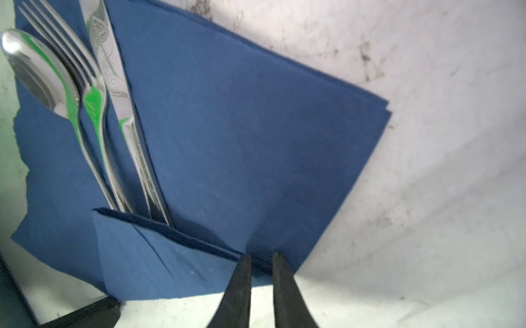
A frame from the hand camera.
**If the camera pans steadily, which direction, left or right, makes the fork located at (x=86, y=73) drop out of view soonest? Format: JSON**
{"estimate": "right"}

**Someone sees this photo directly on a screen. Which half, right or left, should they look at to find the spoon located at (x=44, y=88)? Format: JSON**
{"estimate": "left"}

